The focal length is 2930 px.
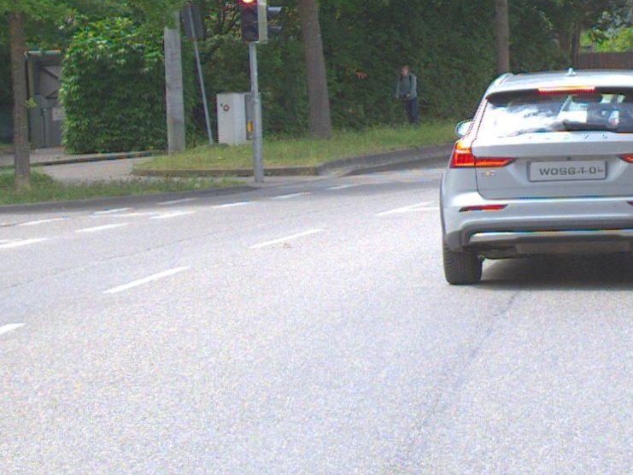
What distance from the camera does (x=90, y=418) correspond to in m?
12.9

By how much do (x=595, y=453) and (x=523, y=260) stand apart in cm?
879

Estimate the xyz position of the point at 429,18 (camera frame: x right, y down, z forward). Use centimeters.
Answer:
(277, -535, 7180)

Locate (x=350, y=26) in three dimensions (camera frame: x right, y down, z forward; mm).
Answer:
(805, -4881, 68213)

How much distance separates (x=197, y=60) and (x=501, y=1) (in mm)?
21433

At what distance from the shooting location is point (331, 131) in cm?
6046

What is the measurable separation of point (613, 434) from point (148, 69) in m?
51.1

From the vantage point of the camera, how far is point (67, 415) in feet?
42.9

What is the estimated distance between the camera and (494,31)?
75234mm

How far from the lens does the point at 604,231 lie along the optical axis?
63.2 feet

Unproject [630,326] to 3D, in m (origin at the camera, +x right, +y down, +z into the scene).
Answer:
(1.82, 0.51, 16.90)

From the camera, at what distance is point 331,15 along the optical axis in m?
57.2

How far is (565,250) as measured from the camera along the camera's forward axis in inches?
775

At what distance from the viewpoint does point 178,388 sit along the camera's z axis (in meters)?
14.2

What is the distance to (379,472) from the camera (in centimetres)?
1085
